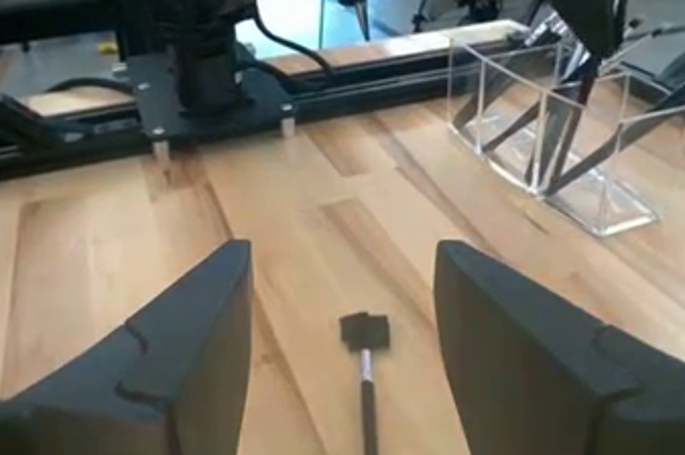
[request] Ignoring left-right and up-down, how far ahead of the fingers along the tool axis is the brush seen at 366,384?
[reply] 15.6 cm
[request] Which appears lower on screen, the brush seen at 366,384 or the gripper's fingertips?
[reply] The brush seen at 366,384
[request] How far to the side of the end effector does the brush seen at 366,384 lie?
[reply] Right: 2.7 cm
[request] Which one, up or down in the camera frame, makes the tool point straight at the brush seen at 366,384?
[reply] Down
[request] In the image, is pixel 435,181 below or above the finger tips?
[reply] Above
